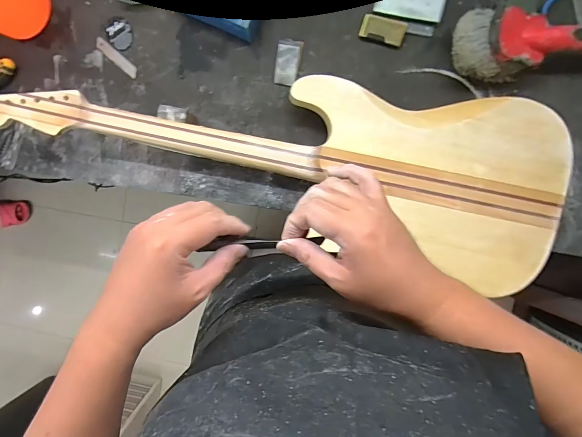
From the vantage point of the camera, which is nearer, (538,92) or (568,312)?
(538,92)

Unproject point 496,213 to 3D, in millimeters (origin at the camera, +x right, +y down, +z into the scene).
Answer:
(318, -8, 559)

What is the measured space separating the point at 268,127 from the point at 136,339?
442mm

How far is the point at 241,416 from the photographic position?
223mm

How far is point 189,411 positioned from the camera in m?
0.221

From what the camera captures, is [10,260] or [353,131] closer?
[353,131]

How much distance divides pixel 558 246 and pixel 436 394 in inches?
21.86

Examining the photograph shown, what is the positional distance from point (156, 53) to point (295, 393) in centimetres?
63.4

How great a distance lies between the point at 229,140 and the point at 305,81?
0.157 metres

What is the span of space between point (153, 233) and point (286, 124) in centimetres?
40.3

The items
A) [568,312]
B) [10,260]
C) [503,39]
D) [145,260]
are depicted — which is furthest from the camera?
[10,260]

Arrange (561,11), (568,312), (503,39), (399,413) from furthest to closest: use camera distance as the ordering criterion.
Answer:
(568,312) → (561,11) → (503,39) → (399,413)

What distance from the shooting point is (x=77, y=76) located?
1.995 feet

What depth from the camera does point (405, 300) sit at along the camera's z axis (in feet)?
0.950

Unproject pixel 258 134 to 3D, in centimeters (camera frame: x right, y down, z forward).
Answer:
(-6.4, -15.5, 60.6)

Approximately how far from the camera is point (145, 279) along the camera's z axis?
0.254 metres

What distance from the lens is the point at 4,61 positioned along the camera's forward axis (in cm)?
58.0

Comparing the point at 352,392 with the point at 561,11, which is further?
the point at 561,11

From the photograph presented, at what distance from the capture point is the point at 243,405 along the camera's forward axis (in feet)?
0.748

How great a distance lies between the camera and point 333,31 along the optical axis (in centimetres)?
59.2

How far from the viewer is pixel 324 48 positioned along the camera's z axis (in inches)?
23.47

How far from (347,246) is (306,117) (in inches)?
15.10

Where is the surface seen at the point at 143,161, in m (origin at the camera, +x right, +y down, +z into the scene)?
(-0.291, -0.112, 0.617)
